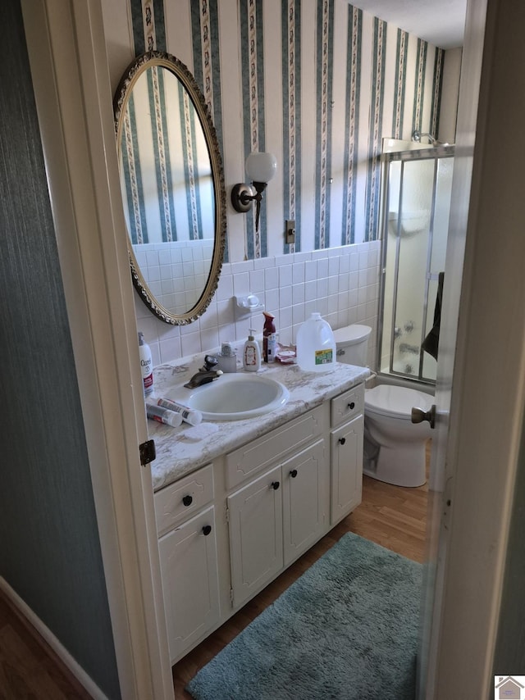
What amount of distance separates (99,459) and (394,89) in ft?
9.47

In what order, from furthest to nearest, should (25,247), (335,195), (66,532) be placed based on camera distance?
1. (335,195)
2. (66,532)
3. (25,247)

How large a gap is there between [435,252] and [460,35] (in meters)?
1.38

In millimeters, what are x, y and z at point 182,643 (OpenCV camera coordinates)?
(-251, 922, 1469)

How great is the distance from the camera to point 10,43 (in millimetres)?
894

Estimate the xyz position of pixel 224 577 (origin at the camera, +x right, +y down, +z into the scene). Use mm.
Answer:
(-129, 773, 1591)

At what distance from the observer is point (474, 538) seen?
518mm

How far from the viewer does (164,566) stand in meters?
1.36

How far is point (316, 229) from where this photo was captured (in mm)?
2566

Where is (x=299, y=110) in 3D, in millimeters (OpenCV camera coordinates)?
(183, -1177, 2299)

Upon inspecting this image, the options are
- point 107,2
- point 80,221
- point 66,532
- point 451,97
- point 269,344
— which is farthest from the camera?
point 451,97

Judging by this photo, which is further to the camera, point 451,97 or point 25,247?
point 451,97

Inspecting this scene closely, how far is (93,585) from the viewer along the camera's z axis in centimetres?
125

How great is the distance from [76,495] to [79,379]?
14.4 inches

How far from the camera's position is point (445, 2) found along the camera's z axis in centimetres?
247

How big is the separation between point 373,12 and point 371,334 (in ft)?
6.17

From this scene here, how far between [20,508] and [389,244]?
260 centimetres

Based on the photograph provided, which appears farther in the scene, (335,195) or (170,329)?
(335,195)

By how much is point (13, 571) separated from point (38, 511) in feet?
1.76

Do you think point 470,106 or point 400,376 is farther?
point 400,376

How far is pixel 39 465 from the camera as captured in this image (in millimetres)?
1323

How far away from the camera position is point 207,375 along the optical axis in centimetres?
182

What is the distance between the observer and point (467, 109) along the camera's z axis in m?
0.76
